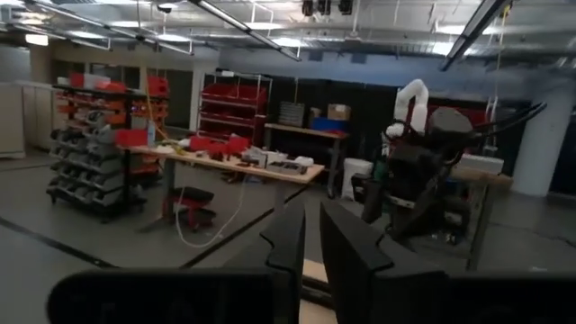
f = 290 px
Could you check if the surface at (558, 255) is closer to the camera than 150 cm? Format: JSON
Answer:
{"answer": false}
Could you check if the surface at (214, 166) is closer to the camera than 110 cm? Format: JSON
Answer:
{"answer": false}
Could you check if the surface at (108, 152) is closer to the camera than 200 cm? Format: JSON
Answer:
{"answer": false}
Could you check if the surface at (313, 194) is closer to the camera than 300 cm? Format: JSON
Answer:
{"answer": false}
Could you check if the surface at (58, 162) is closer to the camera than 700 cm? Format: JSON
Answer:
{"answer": true}
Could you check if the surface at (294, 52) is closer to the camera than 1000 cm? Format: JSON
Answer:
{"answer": true}
